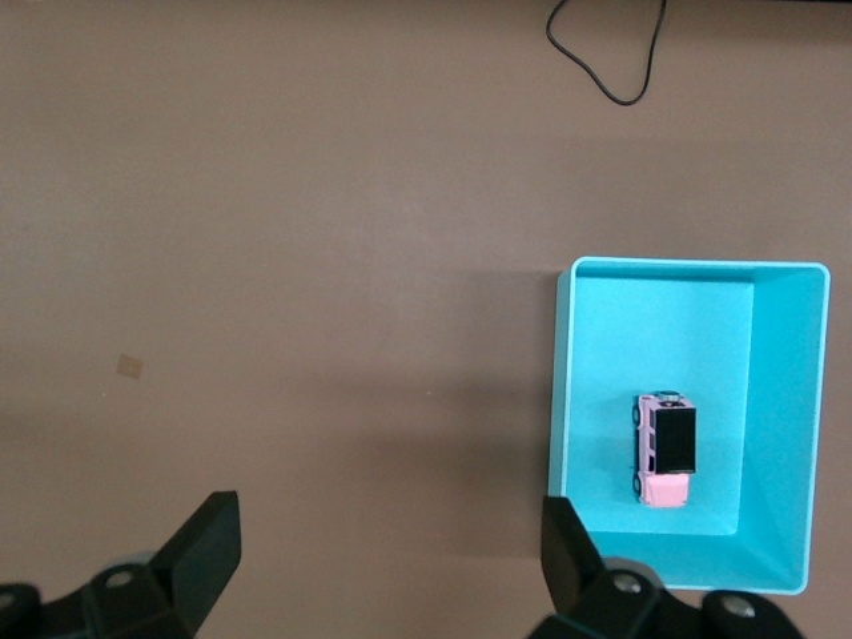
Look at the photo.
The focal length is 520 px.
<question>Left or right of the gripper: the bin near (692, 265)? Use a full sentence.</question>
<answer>Measured against the claw, the bin lies right.</answer>
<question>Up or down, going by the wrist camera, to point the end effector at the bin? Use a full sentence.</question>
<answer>In the wrist camera frame, the gripper points at the bin by going up.</answer>
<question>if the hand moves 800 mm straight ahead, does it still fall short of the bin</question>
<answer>no</answer>
